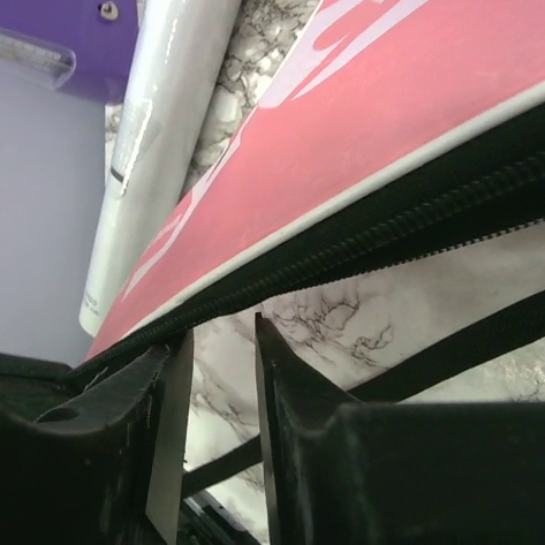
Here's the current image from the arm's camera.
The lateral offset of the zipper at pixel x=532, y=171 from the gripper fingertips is 5.5cm right.
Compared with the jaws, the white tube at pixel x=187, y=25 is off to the left.
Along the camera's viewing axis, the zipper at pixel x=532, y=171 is 7.6cm out.
